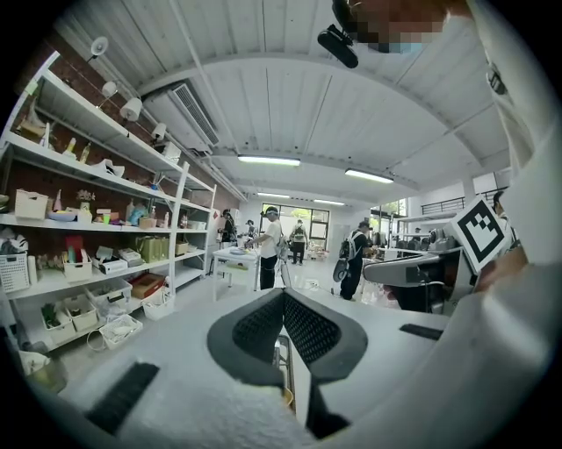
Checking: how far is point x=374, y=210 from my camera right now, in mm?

4802 mm

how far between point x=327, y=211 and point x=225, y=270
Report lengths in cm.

430.2 cm

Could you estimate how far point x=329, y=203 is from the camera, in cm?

478.4 cm

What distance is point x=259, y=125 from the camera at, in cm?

191.5 cm

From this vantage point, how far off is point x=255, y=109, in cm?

156.0 cm

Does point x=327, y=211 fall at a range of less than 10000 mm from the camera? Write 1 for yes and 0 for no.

1

